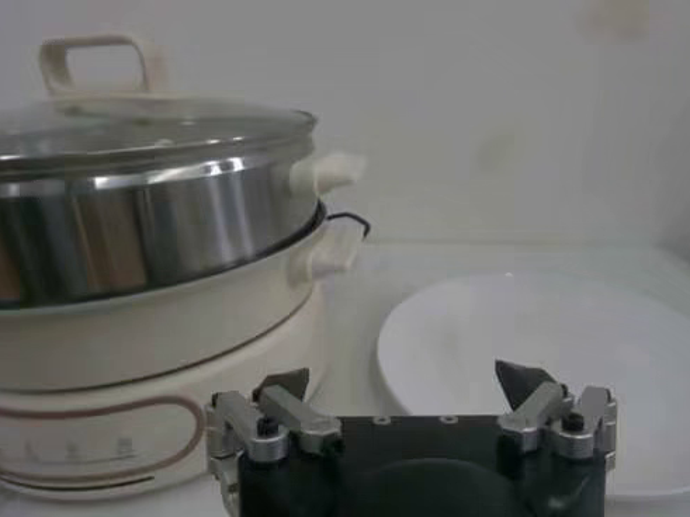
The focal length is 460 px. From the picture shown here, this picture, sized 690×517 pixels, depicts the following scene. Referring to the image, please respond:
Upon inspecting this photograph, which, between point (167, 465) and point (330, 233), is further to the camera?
point (330, 233)

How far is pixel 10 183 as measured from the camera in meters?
0.223

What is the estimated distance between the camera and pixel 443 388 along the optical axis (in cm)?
38.7

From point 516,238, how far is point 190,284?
1.876 ft

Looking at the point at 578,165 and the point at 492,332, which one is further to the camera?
the point at 578,165

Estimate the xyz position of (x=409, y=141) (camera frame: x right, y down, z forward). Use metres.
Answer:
(0.096, -0.173, 0.681)

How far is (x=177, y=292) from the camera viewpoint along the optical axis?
264 mm

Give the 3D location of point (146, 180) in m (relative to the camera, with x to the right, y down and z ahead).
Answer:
(-0.099, -0.039, 0.241)

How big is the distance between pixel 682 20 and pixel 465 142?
12.54 inches

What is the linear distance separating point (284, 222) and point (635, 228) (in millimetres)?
611

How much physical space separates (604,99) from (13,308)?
699 millimetres

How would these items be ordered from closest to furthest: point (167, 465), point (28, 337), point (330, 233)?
1. point (28, 337)
2. point (167, 465)
3. point (330, 233)

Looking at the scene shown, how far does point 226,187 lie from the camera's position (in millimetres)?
268

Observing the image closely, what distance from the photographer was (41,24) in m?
0.695

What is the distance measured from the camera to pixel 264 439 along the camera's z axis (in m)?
0.143

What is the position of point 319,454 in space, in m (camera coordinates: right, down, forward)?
(-0.008, 0.061, 0.143)

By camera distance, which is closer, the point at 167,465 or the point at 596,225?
the point at 167,465

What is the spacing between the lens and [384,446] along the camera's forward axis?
147 mm

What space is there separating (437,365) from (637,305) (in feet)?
0.793

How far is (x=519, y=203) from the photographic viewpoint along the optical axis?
0.691m

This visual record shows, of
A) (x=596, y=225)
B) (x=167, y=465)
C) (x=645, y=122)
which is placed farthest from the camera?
(x=596, y=225)

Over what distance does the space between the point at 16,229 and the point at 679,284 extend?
67.3 centimetres

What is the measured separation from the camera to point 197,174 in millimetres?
253
